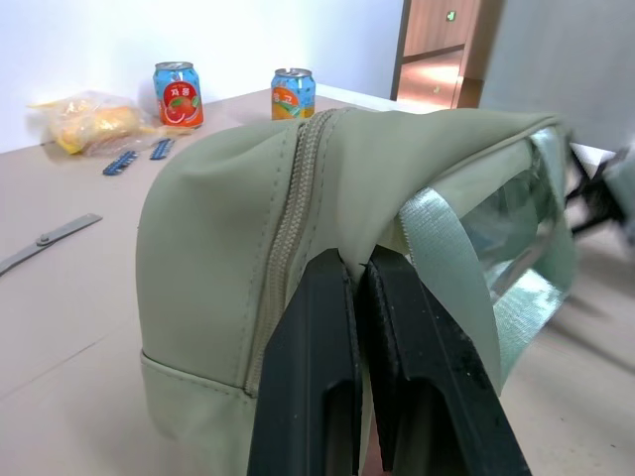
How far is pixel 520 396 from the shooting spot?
0.758ft

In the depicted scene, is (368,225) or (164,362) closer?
(368,225)

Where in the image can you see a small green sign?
(452, 15)

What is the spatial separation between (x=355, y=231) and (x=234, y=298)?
0.05 m

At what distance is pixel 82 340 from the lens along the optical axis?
245mm

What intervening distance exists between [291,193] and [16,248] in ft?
1.07

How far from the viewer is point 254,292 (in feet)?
0.39

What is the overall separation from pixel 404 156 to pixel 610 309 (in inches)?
11.62

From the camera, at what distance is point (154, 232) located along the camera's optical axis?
0.13 metres

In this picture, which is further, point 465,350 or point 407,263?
point 407,263

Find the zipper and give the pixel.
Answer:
(288, 227)

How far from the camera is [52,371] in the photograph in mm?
226

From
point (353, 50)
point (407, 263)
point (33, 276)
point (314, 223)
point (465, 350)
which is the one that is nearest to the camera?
point (465, 350)

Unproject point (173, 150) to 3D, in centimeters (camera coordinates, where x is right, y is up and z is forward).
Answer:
(-19.6, 11.9, 52.4)

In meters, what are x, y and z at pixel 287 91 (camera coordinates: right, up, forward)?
(-0.044, 0.209, 0.553)

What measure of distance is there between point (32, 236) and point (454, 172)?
14.51 inches

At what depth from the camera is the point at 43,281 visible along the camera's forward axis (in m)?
0.29

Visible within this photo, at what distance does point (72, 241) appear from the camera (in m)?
0.34

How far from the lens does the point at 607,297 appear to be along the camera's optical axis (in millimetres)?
312
